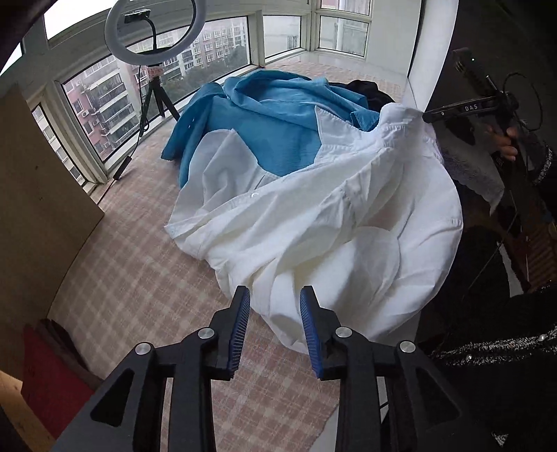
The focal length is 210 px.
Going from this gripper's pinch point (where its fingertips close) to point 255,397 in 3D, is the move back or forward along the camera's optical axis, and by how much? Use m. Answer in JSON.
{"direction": "forward", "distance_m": 0.081}

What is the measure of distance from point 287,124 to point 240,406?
39.4cm

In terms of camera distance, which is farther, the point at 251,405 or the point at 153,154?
the point at 153,154

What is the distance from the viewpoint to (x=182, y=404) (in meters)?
0.041

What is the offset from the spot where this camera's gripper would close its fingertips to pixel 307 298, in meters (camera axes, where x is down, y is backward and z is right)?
(-0.006, 0.030, 0.017)

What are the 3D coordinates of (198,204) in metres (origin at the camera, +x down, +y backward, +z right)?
(-0.054, -0.330, -0.121)

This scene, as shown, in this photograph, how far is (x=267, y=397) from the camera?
0.211 metres

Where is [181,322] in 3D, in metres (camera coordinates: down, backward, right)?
(0.115, -0.260, -0.125)

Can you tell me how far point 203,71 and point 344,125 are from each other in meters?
0.664

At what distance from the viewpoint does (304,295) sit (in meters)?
0.104

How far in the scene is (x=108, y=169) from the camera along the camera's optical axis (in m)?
0.423

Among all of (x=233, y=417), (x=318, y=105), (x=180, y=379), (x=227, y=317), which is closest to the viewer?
(x=180, y=379)

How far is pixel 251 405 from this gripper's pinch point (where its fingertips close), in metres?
0.188

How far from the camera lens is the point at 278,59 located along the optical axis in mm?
877

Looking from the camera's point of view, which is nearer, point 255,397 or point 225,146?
point 255,397

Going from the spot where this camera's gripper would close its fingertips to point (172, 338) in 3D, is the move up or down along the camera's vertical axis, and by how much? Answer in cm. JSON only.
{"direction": "down", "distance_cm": 10.2}

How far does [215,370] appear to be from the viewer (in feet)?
0.197

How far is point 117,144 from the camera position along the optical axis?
448mm

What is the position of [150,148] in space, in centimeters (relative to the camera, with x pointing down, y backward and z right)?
(-23.6, -46.7, -32.5)

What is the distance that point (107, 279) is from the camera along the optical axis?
28.8 cm

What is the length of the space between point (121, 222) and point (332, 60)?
136.2cm

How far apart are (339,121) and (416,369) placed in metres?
0.307

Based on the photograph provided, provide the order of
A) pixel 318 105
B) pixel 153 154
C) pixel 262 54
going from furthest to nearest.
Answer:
1. pixel 262 54
2. pixel 153 154
3. pixel 318 105

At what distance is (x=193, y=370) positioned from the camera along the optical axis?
5.4cm

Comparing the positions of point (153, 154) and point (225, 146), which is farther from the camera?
point (153, 154)

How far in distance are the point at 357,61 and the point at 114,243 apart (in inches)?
62.29

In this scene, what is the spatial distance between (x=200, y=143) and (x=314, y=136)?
20.5 centimetres
